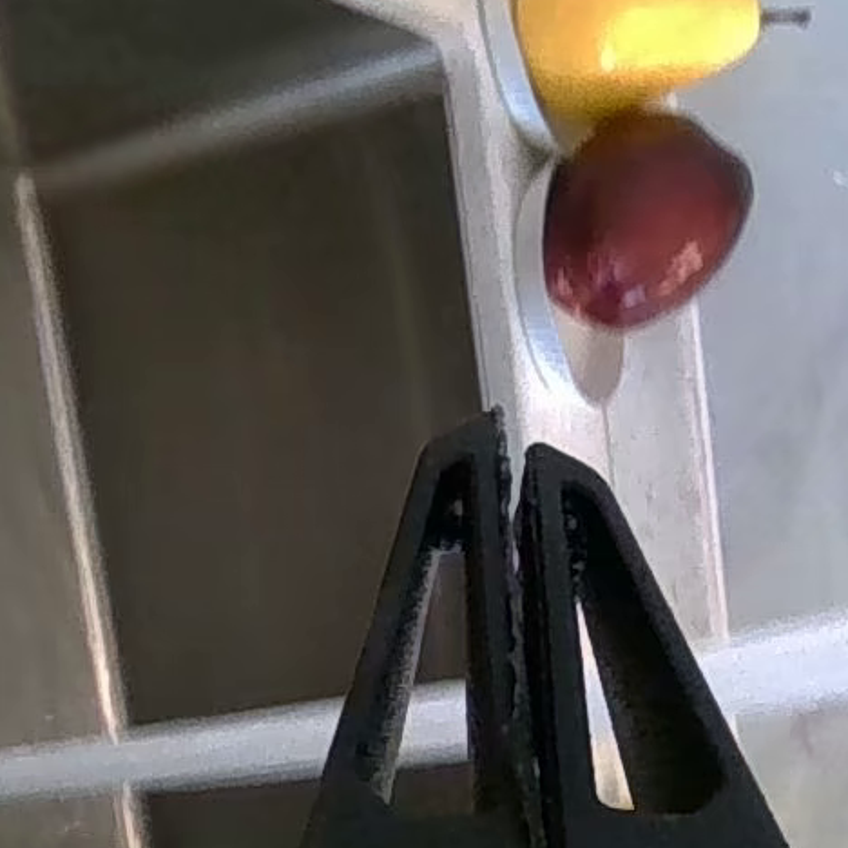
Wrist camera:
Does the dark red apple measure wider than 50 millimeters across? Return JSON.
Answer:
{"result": true}
